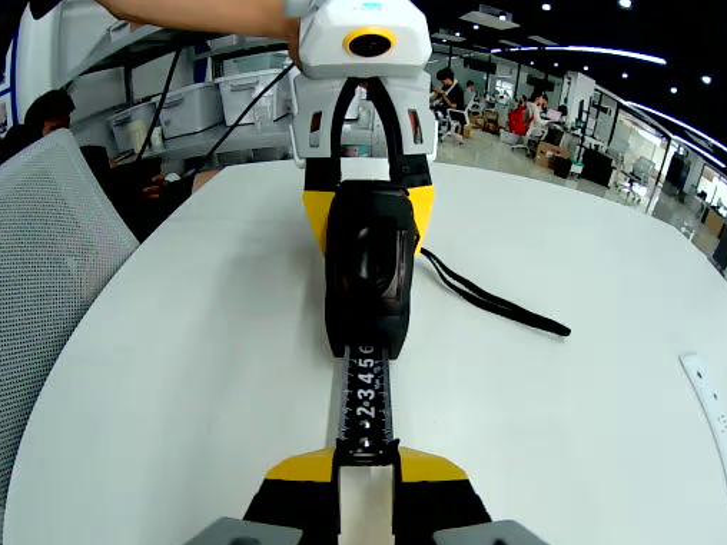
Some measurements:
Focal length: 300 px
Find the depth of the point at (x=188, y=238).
11.4 in.
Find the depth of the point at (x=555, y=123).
143.4 in.
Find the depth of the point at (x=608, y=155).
132.5 in.
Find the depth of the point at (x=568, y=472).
4.2 in.
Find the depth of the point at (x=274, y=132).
37.7 in.
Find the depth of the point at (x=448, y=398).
6.0 in.
